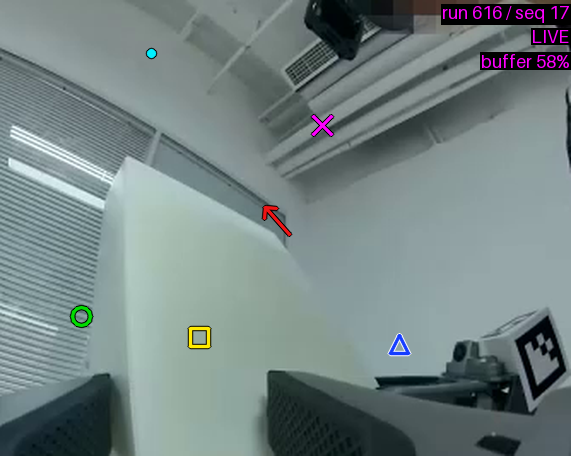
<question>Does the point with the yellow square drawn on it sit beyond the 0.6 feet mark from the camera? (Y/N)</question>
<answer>N</answer>
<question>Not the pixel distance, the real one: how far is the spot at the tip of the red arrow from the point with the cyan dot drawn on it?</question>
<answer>about 4.7 feet</answer>
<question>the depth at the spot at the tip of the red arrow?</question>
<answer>about 6.4 feet</answer>
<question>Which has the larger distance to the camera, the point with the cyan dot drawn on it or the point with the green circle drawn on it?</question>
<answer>the point with the cyan dot drawn on it</answer>
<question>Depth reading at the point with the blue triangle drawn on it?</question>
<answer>about 4.3 feet</answer>
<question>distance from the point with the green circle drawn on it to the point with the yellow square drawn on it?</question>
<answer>about 3.0 feet</answer>
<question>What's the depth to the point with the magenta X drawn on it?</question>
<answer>about 6.1 feet</answer>
